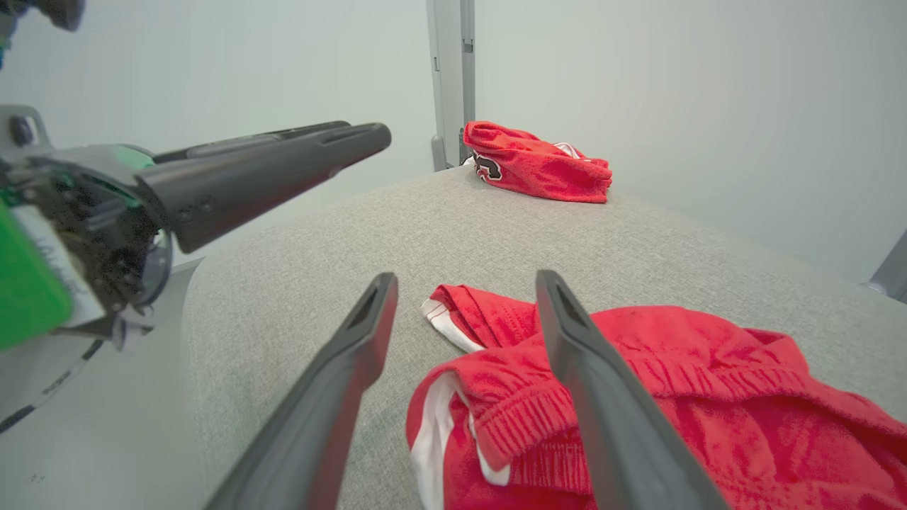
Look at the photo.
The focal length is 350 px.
[INFO] est. length of the garment at [533, 167]: 18 centimetres
[INFO] grip width for the garment at [533, 167]: 7 centimetres
